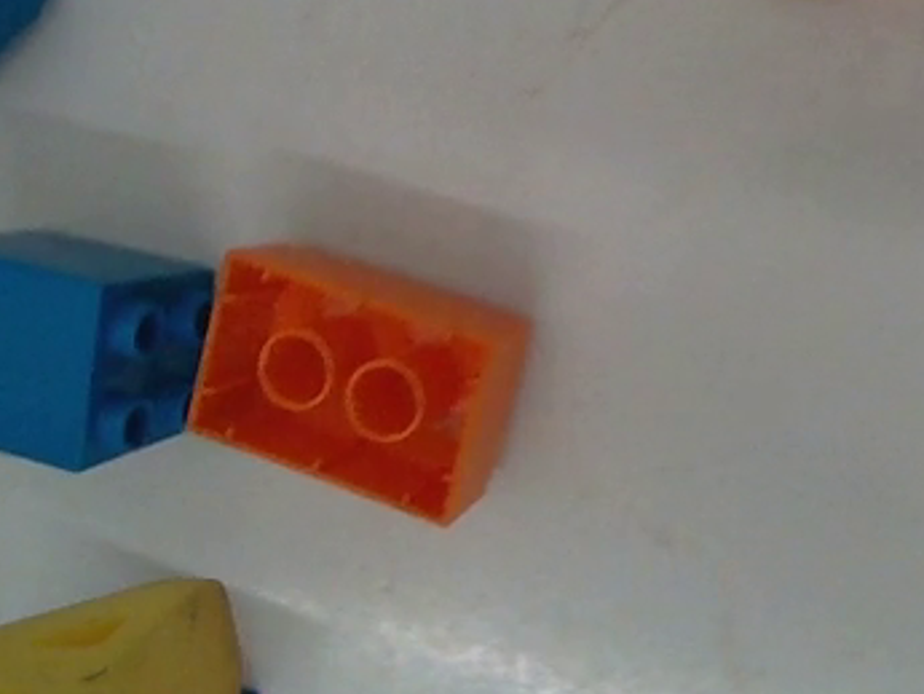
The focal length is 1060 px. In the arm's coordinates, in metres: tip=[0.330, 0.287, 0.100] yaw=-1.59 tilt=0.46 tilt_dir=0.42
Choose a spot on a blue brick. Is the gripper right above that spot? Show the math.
Blue brick: pixel (49, 347)
Spot straight below the gripper: (721, 436)
Offset right in the image ≈ -0.104 m
Offset up in the image ≈ 0.015 m
Image right, in the arm's axes = (cos(yaw), sin(yaw)) = (cos(-1.59), sin(-1.59)) = (-0.019, -1.000)
Image up, in the arm's axes = (-sin(yaw), cos(yaw)) = (1.000, -0.019)
Move = offset right × image right + offset up × image up = -0.104 × (-0.019, -1.000) + 0.015 × (1.000, -0.019) = (0.017, 0.104) m
Goal = tip + move = (0.330, 0.287) + (0.017, 0.104) = (0.347, 0.391) m
Distance to move = √(0.017² + 0.104²) = 0.105 m
Lined up (within 0.02 m)? 0.105 ≥ 0.02, so no
